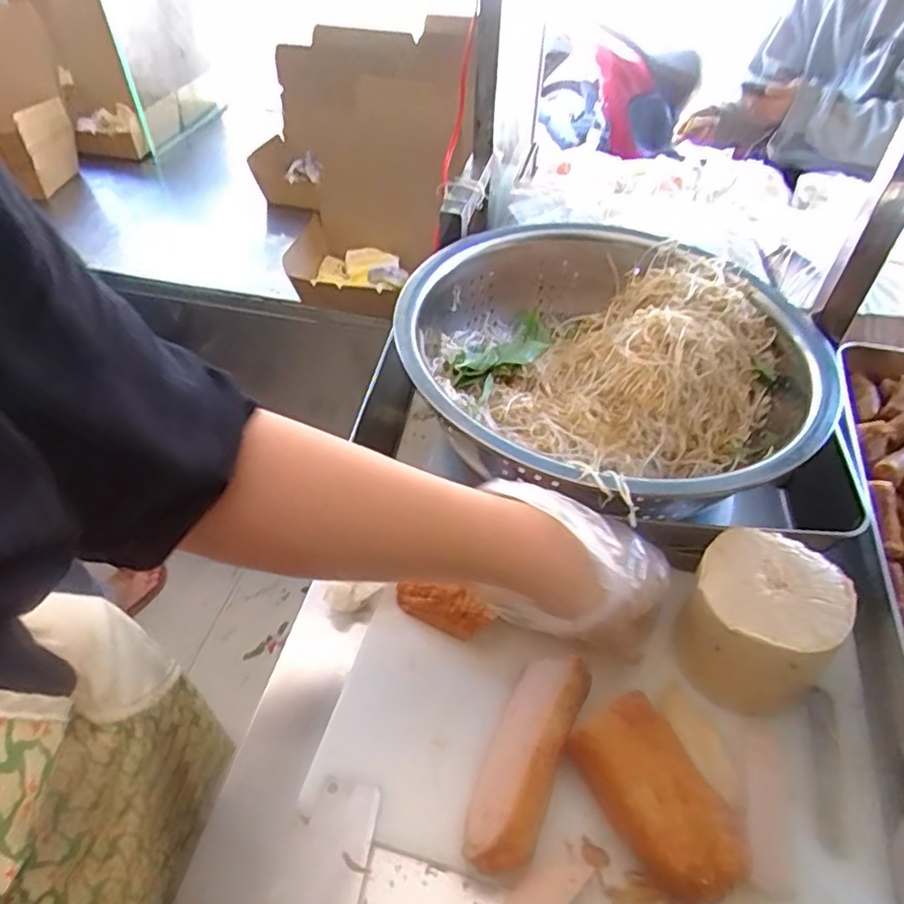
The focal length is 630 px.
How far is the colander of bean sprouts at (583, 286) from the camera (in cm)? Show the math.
Edges: (395, 306), (833, 434)
True span ≈ 42.9 cm
Apparent span = √((833 − 395)² + (434 − 306)²) = 456 px
Depth = focal length × true span / apparent span = 630 × 42.9 / 456 = 59.3 cm
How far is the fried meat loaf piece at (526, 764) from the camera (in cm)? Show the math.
Edges: (558, 657), (485, 874)
True span ≈ 14.5 cm
Apparent span = √((558 − 485)² + (874 − 657)²) = 229 px
Depth = focal length × true span / apparent span = 630 × 14.5 / 229 = 39.9 cm
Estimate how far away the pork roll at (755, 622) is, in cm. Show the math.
Edges: (799, 542), (730, 710)
True span ≈ 12.5 cm
Apparent span = √((799 − 730)² + (710 − 542)²) = 182 px
Depth = focal length × true span / apparent span = 630 × 12.5 / 182 = 43.3 cm
